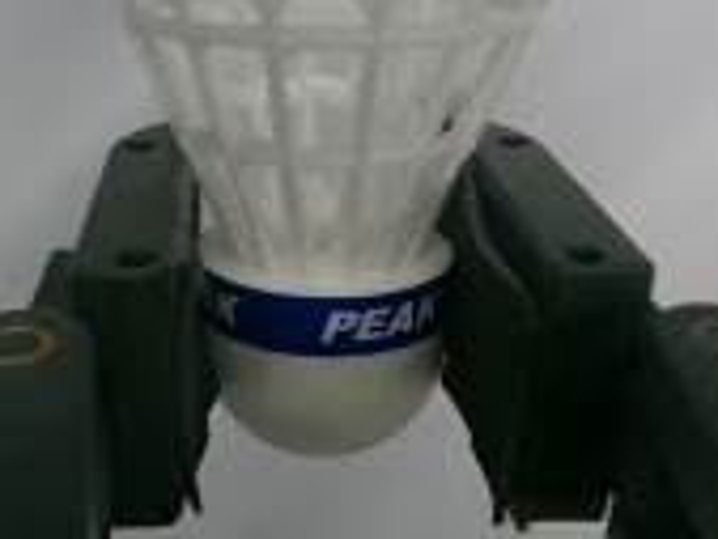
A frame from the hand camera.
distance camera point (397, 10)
Point (397, 10) sits about 63 mm away.

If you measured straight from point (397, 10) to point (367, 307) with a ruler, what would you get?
About 27 mm.

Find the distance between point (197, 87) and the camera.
The camera is 68 mm from point (197, 87).

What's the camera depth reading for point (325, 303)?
Depth: 79 mm.

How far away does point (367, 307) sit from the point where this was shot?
80 mm or so.

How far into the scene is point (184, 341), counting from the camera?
That's 81 mm.

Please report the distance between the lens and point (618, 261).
Depth: 78 mm.

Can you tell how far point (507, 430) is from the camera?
Somewhere near 81 mm.

